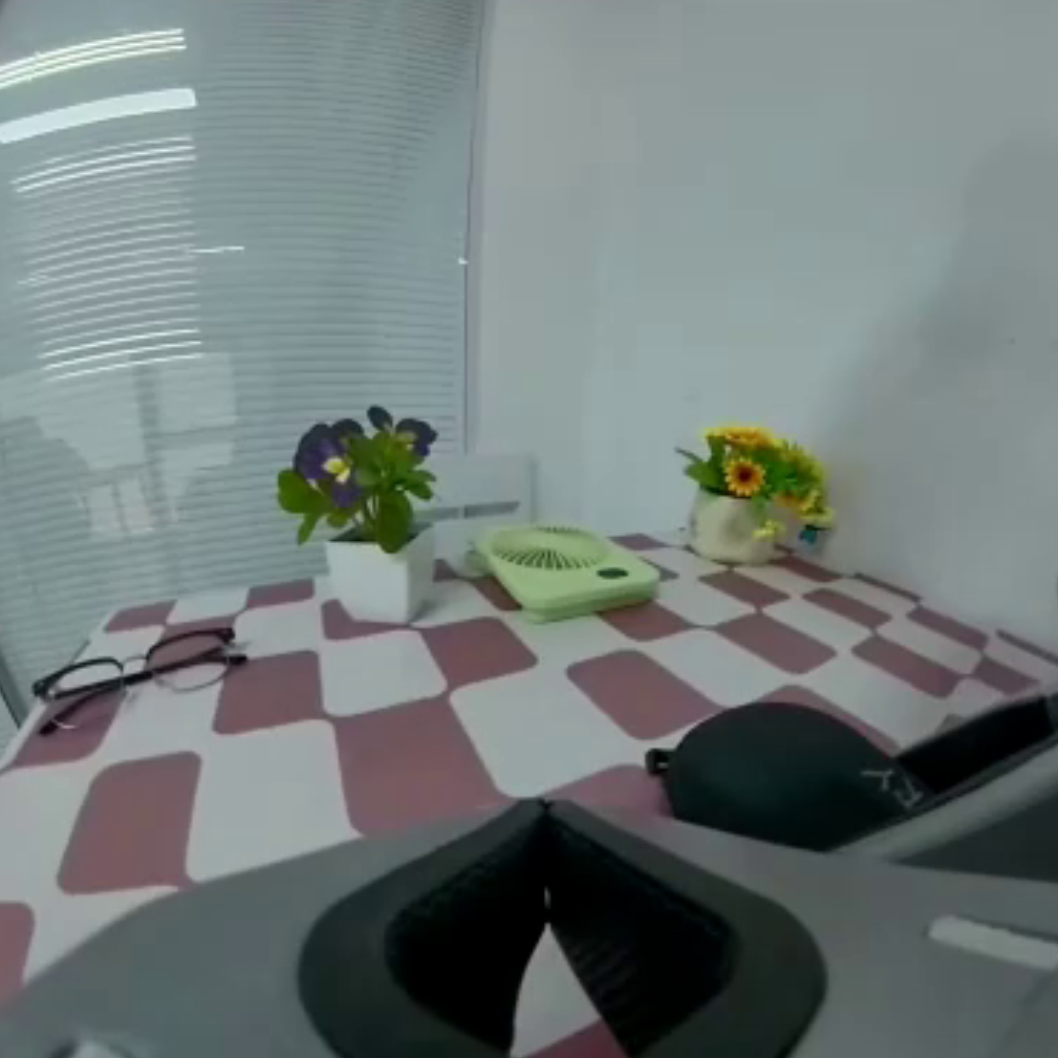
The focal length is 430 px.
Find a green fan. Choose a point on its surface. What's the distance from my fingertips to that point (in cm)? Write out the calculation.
Where the fingertips would meet: pixel (573, 794), depth ≈ 11.0 cm
Green fan: pixel (560, 572), depth ≈ 35.0 cm
Forward = object depth − fingertip depth = 35.0 − 11.0 = 24.0 cm
Right of the fingertips ≈ 0.5 cm
Down from the fingertips ≈ -7.2 cm
Distance = √(forward² + right² + down²) = √(24.0² + 0.5² + (-7.2)²) = 25.1 cm
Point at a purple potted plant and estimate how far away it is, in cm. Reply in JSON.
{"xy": [371, 488], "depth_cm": 27.0}
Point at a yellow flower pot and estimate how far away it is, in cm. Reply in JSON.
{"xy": [752, 483], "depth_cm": 38.1}
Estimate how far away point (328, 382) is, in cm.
68.5
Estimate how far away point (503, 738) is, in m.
0.207
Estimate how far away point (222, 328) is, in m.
0.567
